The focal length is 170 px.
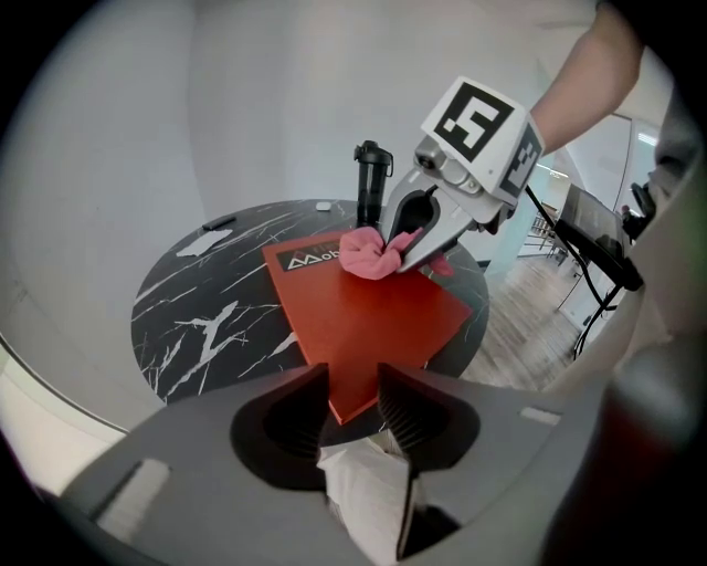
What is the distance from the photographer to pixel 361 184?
1.191 ft

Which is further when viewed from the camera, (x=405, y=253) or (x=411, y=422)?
(x=405, y=253)

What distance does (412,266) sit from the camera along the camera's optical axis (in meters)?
0.174

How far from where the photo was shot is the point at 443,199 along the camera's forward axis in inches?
5.43

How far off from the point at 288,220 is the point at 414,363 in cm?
45.4

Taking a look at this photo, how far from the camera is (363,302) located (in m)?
0.149

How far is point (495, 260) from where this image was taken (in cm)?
150.8

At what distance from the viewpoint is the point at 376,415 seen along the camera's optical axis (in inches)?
4.38

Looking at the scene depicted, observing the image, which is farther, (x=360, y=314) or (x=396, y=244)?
(x=396, y=244)

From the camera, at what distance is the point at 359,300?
0.151m

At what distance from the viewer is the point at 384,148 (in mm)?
747

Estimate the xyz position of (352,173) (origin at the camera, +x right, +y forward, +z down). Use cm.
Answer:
(-0.8, 80.8, -59.6)

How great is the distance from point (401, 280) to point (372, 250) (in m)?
0.060

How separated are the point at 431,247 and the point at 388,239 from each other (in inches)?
2.09

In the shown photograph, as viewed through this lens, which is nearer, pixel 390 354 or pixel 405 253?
pixel 390 354

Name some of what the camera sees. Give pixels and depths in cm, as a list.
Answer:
- black bottle (371, 182): 35.2 cm

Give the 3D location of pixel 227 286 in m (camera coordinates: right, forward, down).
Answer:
(-0.189, 0.213, 0.006)

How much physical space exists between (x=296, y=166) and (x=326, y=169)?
0.510 feet
